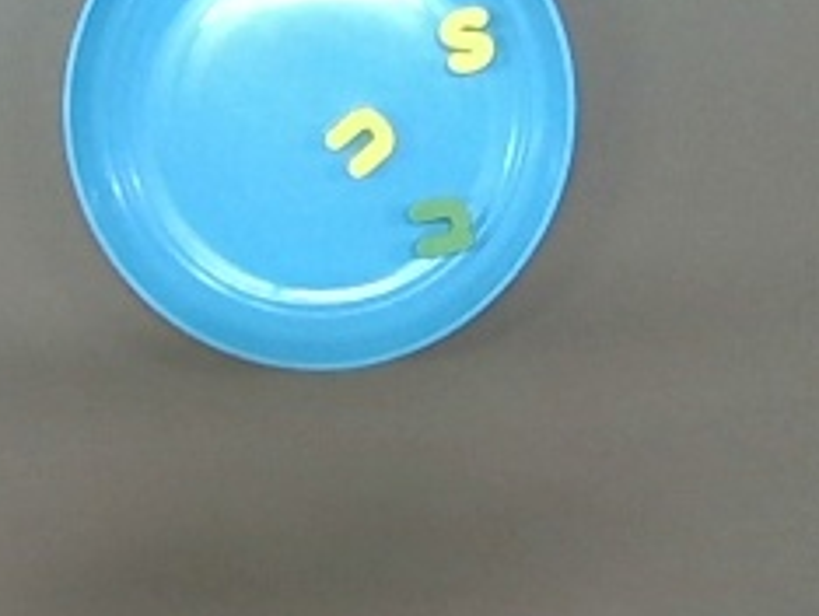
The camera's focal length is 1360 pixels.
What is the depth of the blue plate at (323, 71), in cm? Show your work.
Actual size ~ 19.6 cm
Opposite edges: (64, 110), (572, 110)
Size in the image = 572 - 64 = 508 px
Distance = focal length * actual size / size in the image = 1360 * 19.6 / 508 = 52.5 cm
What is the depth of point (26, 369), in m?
0.578
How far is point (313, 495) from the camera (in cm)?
59.4
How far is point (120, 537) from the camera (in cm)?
60.1
